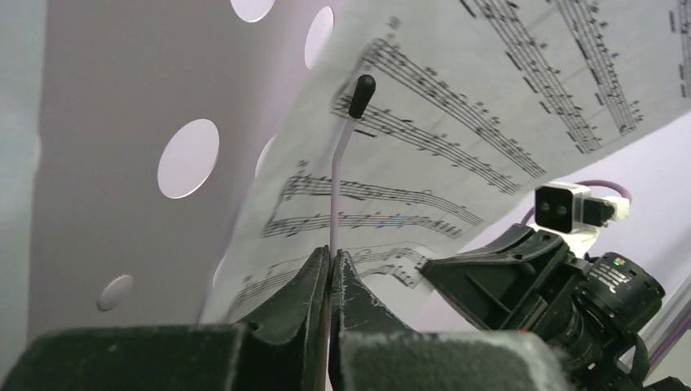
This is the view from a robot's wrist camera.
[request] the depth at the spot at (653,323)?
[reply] Depth: 636 millimeters.
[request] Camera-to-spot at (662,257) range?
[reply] Around 619 millimeters.
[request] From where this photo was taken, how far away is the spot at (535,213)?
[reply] About 337 millimeters.
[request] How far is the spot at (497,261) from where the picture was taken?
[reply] 272 millimeters or so.
